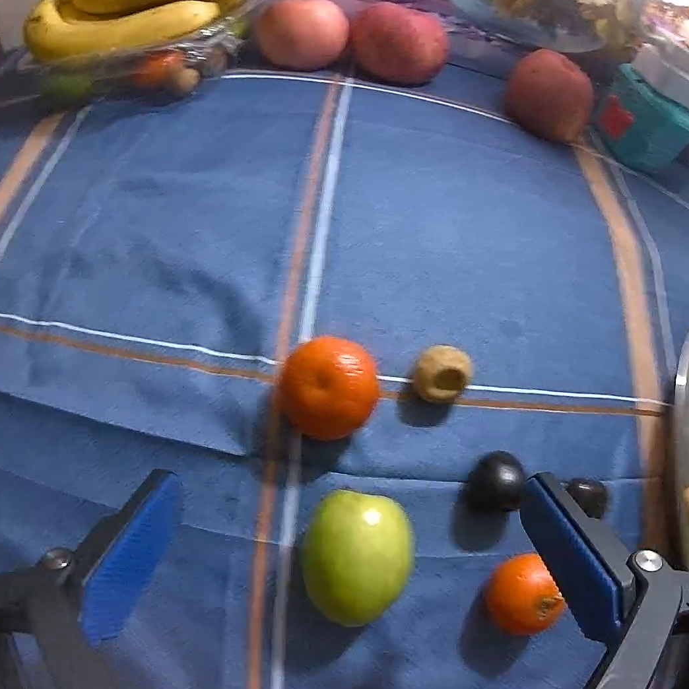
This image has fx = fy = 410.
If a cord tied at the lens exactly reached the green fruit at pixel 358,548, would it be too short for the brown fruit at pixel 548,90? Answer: Yes.
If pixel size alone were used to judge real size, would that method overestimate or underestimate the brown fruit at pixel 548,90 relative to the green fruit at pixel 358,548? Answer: Underestimate.
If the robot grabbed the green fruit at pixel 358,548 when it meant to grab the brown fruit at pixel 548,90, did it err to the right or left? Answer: Left.
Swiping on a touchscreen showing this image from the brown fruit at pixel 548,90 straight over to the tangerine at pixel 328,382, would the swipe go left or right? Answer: Left.
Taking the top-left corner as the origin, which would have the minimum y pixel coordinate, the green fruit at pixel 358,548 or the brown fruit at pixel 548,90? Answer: The brown fruit.
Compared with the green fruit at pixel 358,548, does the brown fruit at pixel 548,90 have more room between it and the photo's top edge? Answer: No.
